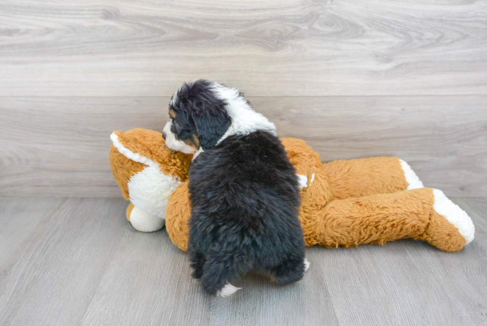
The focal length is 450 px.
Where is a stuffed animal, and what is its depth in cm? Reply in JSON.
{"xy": [323, 196], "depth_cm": 76.6}
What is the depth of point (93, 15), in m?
0.794
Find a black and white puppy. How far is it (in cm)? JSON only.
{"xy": [236, 189], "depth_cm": 61.4}
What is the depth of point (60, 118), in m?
0.860
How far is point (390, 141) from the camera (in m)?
0.873
